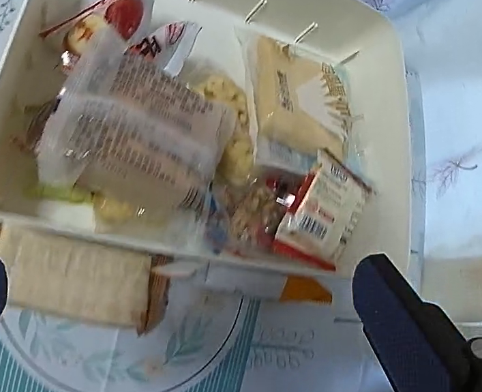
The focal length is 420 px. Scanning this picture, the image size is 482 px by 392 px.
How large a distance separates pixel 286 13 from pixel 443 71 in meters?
0.26

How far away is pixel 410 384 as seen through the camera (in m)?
0.08

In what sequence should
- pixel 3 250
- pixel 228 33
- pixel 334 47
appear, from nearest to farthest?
1. pixel 3 250
2. pixel 228 33
3. pixel 334 47

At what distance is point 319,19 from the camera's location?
386mm

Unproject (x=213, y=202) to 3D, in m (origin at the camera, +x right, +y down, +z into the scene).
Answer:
(-0.019, 0.005, 0.302)

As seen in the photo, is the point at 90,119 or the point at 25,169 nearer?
the point at 90,119

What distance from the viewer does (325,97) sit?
1.217 ft

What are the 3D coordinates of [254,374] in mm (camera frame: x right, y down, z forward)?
(16, 157, 345)

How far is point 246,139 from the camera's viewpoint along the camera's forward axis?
0.34 meters

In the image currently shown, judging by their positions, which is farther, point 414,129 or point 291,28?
point 414,129

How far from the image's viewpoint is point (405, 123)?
0.36m

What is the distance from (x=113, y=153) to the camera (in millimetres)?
224

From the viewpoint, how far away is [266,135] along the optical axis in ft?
1.05

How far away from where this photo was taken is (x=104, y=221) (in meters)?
0.28

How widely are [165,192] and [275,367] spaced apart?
0.674ft

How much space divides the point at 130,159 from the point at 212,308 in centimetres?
15.7

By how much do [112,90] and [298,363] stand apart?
289 mm
